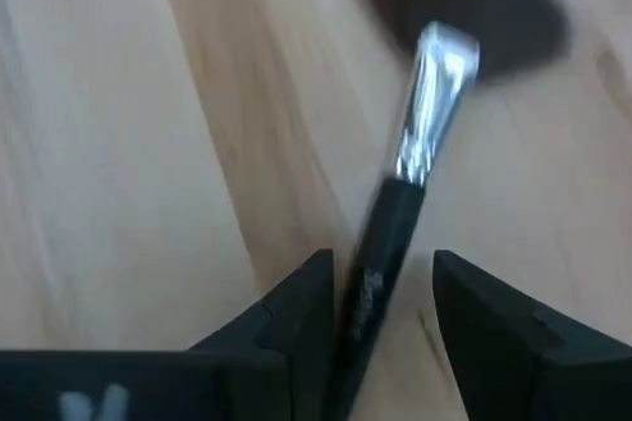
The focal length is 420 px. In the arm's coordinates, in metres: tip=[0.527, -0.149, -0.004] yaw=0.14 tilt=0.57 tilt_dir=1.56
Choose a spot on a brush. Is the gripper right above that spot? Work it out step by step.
Brush: pixel (468, 15)
Where the gripper would land: (384, 262)
Offset right in the image ~ 0.028 m
Offset up in the image ~ 0.075 m
Image right, in the arm's axes = (cos(yaw), sin(yaw)) = (cos(0.14), sin(0.14)) = (0.990, 0.140)
Image up, in the arm's axes = (-sin(yaw), cos(yaw)) = (-0.140, 0.990)
Move = offset right * image right + offset up * image up = 0.028 * (0.990, 0.140) + 0.075 * (-0.140, 0.990) = (0.017, 0.078) m
Goal = tip + move = (0.527, -0.149) + (0.017, 0.078) = (0.544, -0.071) m
Length of the move = sqrt(0.017**2 + 0.078**2) = 0.080 m
Lined up (within 0.02 m)? 0.080 >= 0.02, so no
